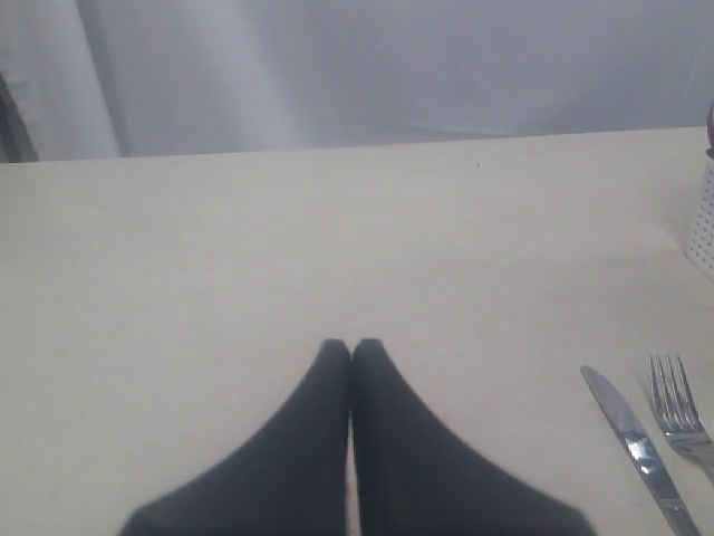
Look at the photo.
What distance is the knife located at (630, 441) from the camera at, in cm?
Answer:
about 32.0 centimetres
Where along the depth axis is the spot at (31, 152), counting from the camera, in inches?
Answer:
about 29.7 inches
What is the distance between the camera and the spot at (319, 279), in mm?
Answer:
about 447 millimetres
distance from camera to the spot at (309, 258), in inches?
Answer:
about 18.5 inches
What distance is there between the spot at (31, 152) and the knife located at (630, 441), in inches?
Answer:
about 30.6 inches
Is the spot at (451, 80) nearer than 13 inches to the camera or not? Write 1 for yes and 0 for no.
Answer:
0
